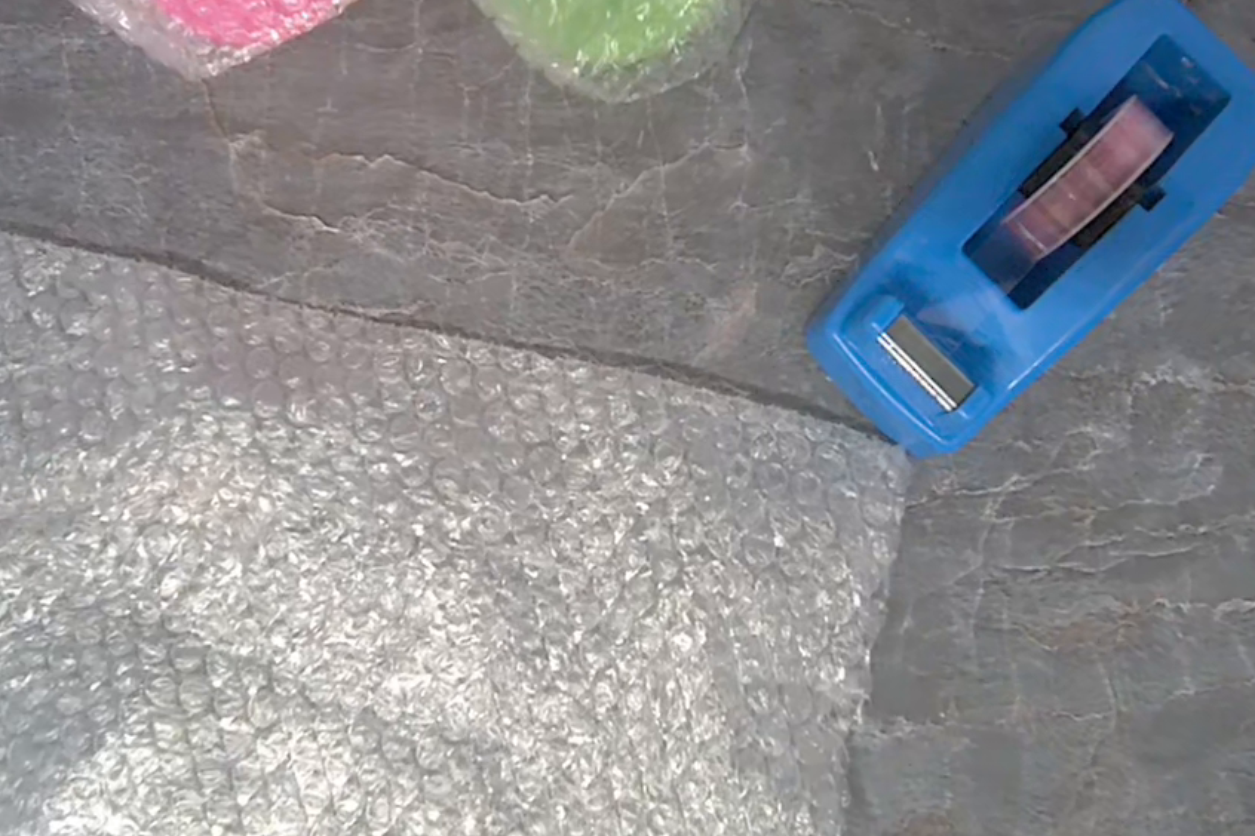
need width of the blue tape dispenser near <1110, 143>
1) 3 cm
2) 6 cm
2

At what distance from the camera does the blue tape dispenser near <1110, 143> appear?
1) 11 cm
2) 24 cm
2

